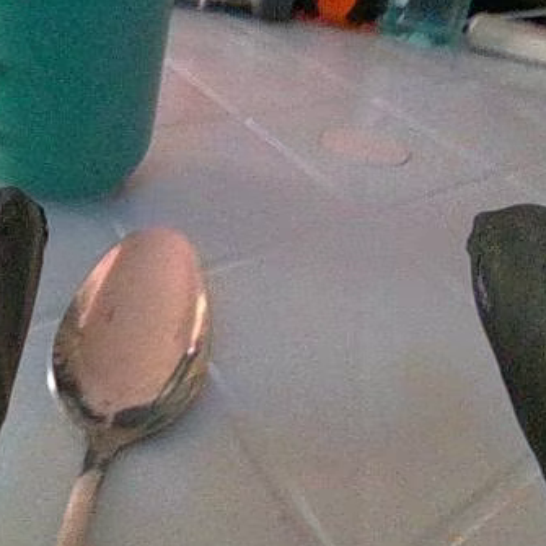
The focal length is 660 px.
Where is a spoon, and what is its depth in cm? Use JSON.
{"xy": [131, 325], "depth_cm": 17.6}
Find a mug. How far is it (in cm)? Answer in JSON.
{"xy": [59, 48], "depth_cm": 20.2}
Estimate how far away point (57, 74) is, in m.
0.207
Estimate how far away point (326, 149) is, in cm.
33.9
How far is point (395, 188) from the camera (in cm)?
30.9
